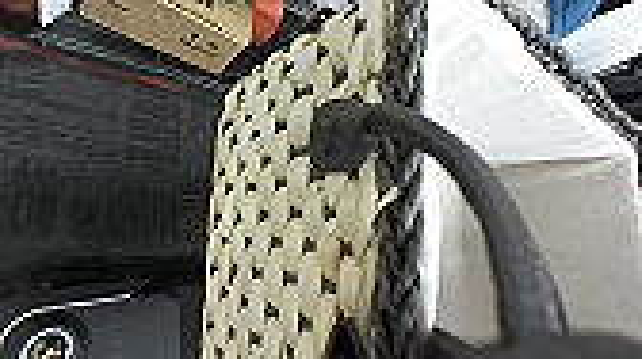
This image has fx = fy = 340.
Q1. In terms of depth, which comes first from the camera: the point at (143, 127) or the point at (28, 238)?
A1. the point at (28, 238)

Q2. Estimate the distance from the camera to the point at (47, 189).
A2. around 27 in

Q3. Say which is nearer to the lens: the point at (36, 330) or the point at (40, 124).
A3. the point at (36, 330)

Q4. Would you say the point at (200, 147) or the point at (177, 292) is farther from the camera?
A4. the point at (200, 147)

